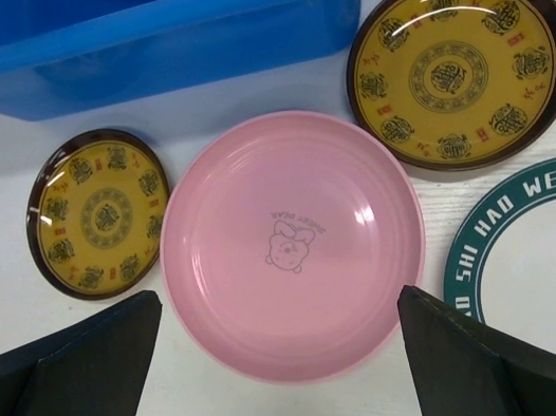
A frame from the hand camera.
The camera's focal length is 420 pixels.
Do we move right or left to line up with the white teal-rimmed plate at <538, 261>? Relative to the end effector, the white teal-rimmed plate at <538, 261> falls on the right.
Is the yellow-gold plate at <98, 197> inside 50 cm of the manipulator's finger tips? Write 1 for yes and 0 for no. 1
Robot self-check: advance 7 cm in gripper direction; still short of the white teal-rimmed plate at <538, 261>? Write 1 for yes and 0 for no. 1
